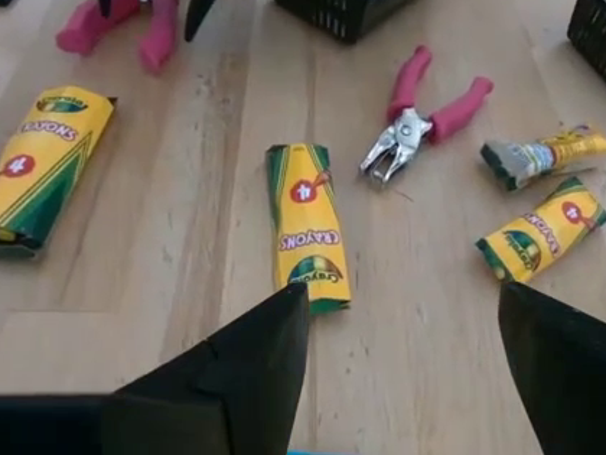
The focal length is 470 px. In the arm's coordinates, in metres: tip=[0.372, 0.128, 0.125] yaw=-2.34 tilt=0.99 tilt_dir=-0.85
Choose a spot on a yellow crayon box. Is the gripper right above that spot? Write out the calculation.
Yellow crayon box: at (5, 224)
Where the gripper would land: (347, 428)
Gap right in the picture ~ -0.164 m
Gap up in the picture ~ 0.075 m
Picture right, in the arm's axes = (cos(yaw), sin(yaw)) = (cos(-2.34), sin(-2.34)) = (-0.696, -0.718)
Picture up, in the arm's axes = (-sin(yaw), cos(yaw)) = (0.718, -0.696)
Move = gap right * picture right + gap up * picture up = -0.164 * (-0.696, -0.718) + 0.075 * (0.718, -0.696) = (0.168, 0.066) m
New position = tip + move = (0.372, 0.128) + (0.168, 0.066) = (0.540, 0.194) m
Length of the move = sqrt(0.168**2 + 0.066**2) = 0.180 m
Lined up (within 0.02 m)? 0.180 >= 0.02, so no
